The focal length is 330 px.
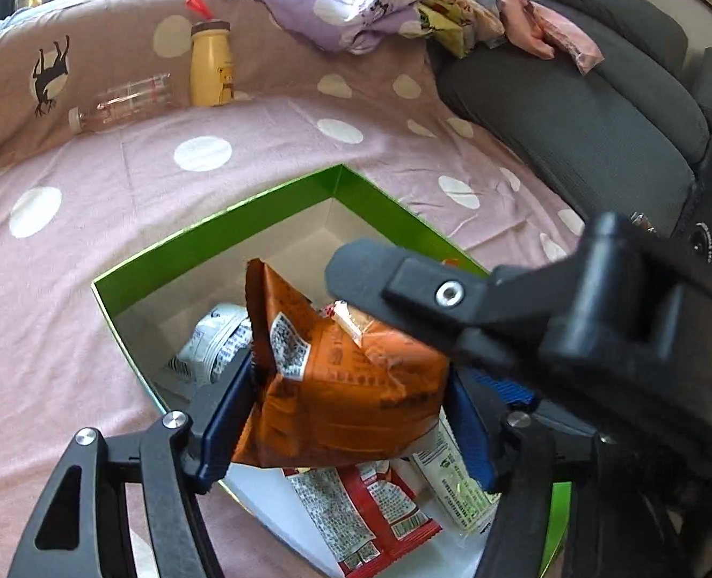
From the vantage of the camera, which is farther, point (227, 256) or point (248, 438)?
point (227, 256)

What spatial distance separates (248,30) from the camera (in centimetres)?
37.6

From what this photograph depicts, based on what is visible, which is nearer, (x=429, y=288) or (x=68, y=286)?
(x=429, y=288)

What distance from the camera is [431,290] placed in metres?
0.066

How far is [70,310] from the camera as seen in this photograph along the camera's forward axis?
17.8 cm

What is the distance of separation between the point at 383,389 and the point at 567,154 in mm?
710

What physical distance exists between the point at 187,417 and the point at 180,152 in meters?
0.336

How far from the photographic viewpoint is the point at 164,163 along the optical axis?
0.291 metres

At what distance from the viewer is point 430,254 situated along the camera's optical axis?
0.779 feet

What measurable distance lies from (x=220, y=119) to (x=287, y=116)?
95 millimetres

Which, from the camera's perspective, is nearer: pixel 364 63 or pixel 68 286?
pixel 68 286

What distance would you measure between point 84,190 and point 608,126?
0.915 metres

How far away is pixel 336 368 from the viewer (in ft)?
0.311

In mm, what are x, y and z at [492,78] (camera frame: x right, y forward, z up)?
(322, 609, 487)

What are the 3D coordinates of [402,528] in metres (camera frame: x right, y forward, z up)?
(0.027, 0.151, -0.137)

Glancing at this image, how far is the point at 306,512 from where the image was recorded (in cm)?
15.8

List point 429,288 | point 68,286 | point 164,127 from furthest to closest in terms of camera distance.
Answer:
point 164,127 > point 68,286 > point 429,288

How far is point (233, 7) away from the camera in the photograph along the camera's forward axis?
34.4cm

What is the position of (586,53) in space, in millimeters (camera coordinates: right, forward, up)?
(514, 450, 508)

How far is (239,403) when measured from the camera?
8.7 cm

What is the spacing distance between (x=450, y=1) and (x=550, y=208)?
45.8 cm

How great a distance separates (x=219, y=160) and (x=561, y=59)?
77.5 cm

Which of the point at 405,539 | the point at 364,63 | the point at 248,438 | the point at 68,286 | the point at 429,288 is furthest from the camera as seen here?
the point at 364,63
